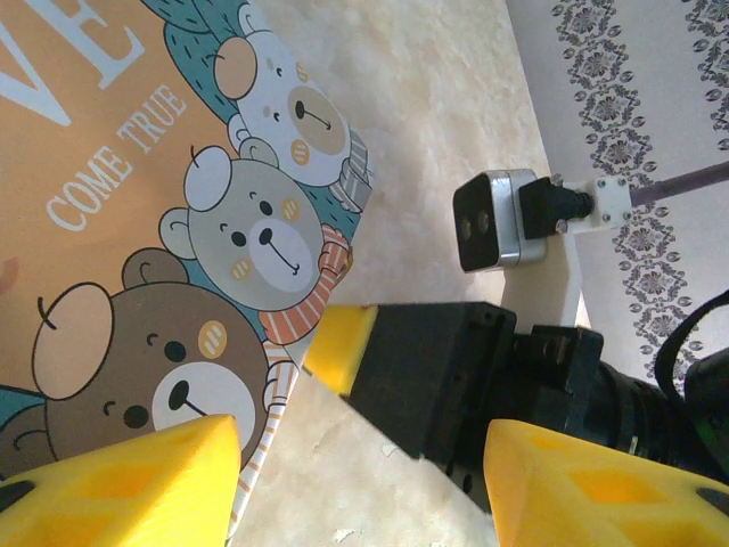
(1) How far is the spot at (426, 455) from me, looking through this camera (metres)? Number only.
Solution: 0.157
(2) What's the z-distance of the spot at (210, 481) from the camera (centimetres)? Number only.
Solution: 7.8
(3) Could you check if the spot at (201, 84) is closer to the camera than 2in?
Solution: nope
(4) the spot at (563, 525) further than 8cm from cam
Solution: nope
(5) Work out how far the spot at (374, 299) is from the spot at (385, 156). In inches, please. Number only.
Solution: 4.0
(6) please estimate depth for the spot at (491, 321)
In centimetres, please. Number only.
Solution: 16.7
